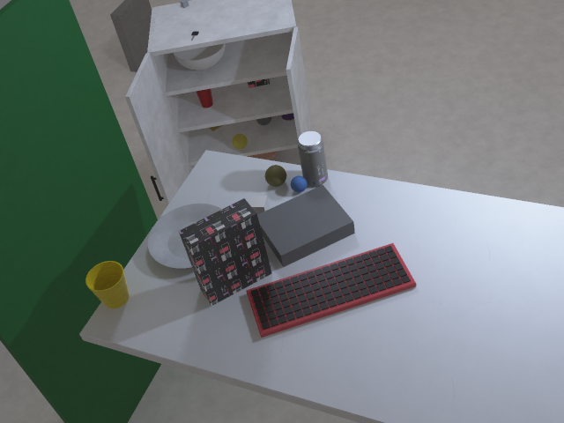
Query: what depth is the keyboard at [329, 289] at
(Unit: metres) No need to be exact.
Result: 1.5 m
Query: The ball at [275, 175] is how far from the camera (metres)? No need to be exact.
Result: 1.8 m
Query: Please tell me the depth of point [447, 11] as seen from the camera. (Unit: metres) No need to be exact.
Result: 3.9 m
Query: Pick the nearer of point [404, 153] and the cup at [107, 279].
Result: the cup at [107, 279]
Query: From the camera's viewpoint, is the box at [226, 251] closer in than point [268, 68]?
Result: yes
